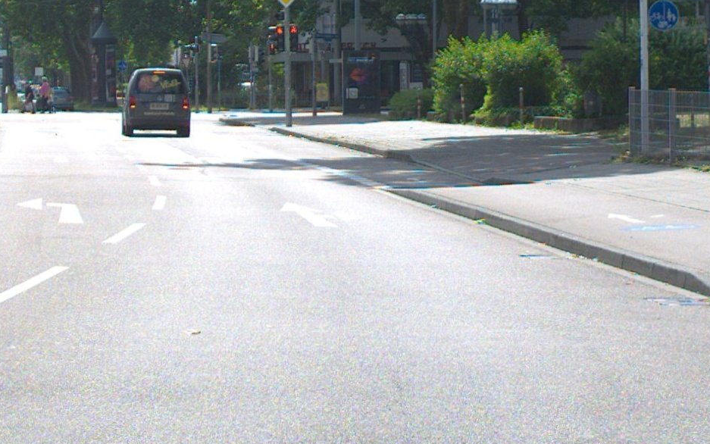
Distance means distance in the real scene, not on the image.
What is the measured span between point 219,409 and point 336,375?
1.41m

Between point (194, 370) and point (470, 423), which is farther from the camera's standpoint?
point (194, 370)

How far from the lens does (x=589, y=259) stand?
22.2 meters

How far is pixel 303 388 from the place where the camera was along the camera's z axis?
12.7 m

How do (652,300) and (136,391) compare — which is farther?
(652,300)

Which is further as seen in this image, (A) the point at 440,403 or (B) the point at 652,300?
(B) the point at 652,300

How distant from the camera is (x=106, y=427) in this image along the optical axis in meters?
11.3

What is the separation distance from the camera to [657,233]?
76.1 ft

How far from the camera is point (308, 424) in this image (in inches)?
451

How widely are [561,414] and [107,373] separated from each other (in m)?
2.58

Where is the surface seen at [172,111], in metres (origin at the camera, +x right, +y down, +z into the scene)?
(-4.92, -2.95, 69.63)

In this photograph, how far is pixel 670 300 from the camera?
18181 millimetres

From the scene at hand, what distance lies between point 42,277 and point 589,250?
6.02m

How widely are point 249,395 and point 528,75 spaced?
57.3m

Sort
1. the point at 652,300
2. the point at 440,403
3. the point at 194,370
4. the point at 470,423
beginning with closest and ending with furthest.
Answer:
the point at 470,423 < the point at 440,403 < the point at 194,370 < the point at 652,300

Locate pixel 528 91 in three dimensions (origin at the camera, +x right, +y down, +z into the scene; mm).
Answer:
(4642, -3469, 69361)

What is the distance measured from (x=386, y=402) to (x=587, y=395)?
1035 millimetres

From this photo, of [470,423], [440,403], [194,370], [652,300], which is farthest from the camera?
[652,300]

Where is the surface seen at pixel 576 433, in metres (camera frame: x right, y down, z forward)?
(0.95, 0.90, 11.20)

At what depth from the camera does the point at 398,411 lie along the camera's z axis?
12.0 meters

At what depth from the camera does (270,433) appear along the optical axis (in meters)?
11.2

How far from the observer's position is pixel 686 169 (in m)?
34.0

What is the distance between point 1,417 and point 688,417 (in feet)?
10.2
